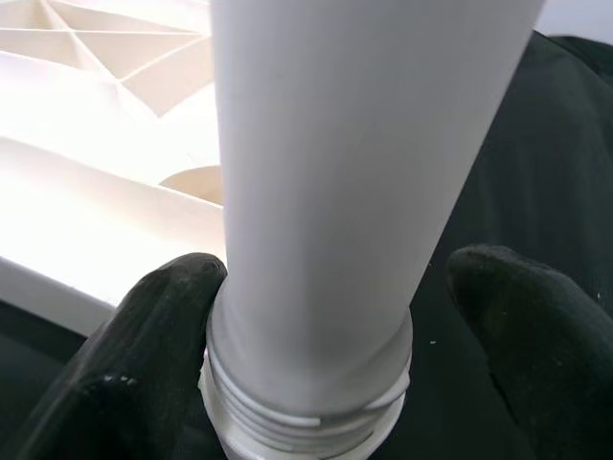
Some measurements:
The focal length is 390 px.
What's the z-distance of the spot at pixel (176, 296) from the camera? Give it in centimeters. Just the number. 6.9
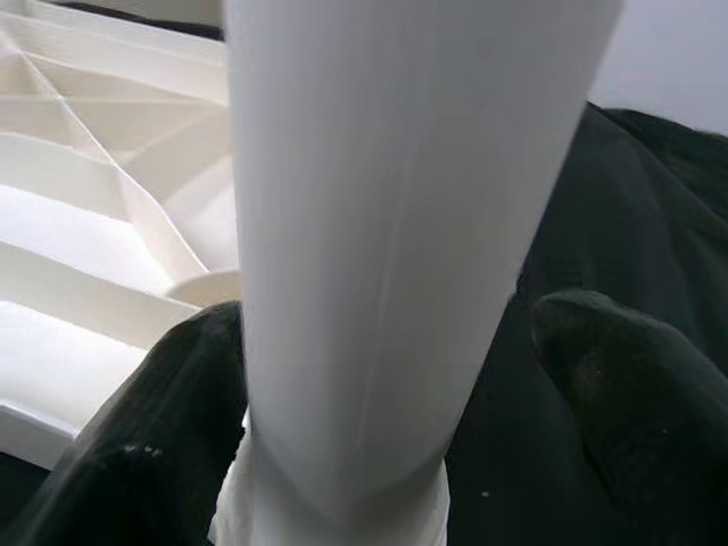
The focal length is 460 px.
What's the z-distance of the spot at pixel (225, 424) from the camera? Give it in centimeters. Just the number. 7.0
